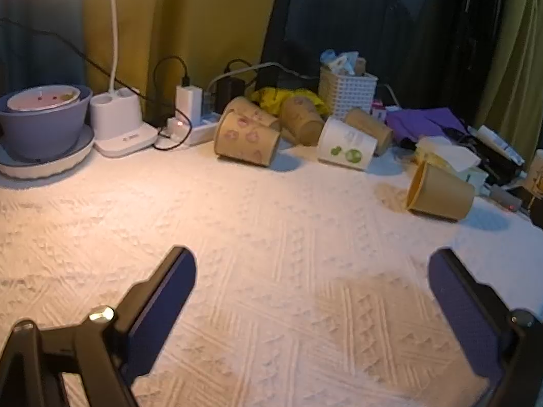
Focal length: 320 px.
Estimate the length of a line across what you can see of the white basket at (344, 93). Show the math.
True span ≈ 12.2 cm
Opposite edges: (318, 92), (373, 99)
Apparent span = √((373 - 318)² + (99 - 92)²) = 55 px
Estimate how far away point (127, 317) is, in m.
0.069
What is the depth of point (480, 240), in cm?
36.4
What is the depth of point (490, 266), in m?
0.320
